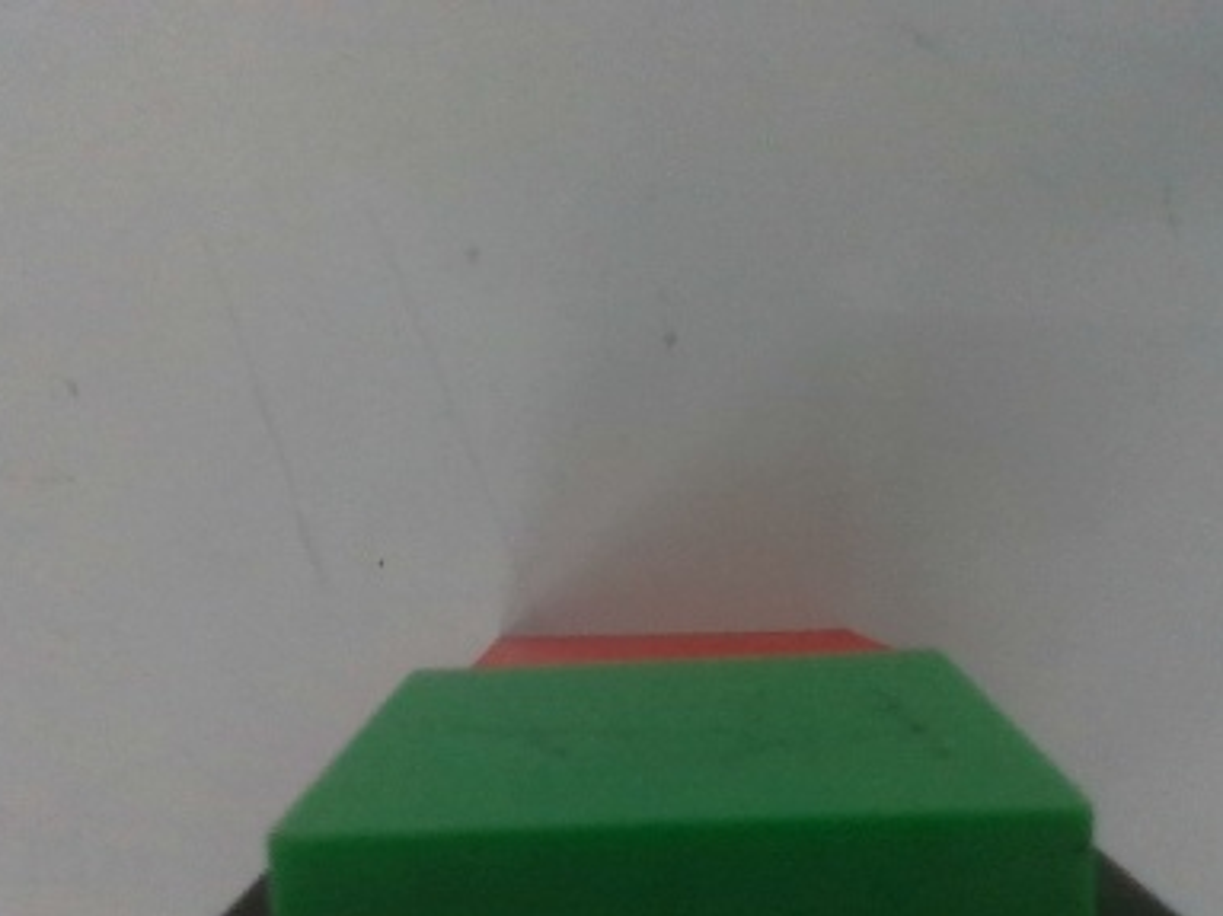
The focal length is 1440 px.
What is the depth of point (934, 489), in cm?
19.1
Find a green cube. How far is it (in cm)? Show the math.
Position in the image: (688, 892)
Opposite edges: (273, 900), (1093, 900)
Size in pixels = 1093 - 273 = 820 px
Actual size ≈ 5.4 cm
Distance from the camera = focal length · actual size / size in pixels = 1440 · 5.4 / 820 = 9.5 cm
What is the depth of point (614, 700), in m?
0.133
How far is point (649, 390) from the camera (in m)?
0.191
